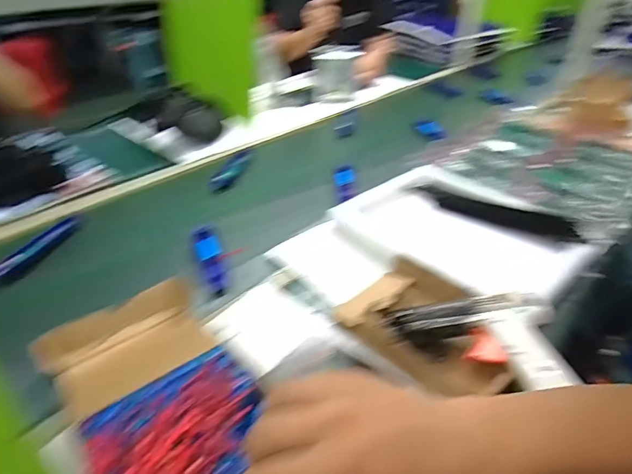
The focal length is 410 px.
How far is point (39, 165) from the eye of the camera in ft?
2.793

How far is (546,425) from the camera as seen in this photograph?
243 mm

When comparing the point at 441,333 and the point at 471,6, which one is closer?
the point at 441,333

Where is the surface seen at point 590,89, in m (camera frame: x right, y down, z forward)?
(1.001, -0.537, 1.491)

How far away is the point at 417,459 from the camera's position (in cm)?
22.6

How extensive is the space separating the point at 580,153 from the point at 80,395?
1.067 m

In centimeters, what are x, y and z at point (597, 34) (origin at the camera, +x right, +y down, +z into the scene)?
(108.6, -78.1, 157.7)

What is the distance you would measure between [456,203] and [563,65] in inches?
46.06

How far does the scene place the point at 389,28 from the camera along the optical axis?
1.748 meters

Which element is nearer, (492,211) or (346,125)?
(492,211)

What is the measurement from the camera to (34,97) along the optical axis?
39.35 inches

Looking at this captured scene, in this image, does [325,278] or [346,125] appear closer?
[325,278]

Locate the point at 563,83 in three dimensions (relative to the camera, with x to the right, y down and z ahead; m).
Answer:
(0.944, -0.587, 1.561)

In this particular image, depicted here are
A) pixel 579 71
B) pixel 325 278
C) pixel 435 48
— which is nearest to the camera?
pixel 325 278

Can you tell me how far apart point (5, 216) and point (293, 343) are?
1.909 feet

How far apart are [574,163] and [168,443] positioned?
0.983m

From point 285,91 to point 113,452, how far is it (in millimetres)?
1125

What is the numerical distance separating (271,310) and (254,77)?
0.795 meters

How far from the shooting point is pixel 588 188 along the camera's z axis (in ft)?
2.721

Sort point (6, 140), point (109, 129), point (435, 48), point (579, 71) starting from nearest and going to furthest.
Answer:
1. point (6, 140)
2. point (109, 129)
3. point (579, 71)
4. point (435, 48)

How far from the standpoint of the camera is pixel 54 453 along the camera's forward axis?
0.349m

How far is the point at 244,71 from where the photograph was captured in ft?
3.575

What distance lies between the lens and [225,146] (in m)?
1.025
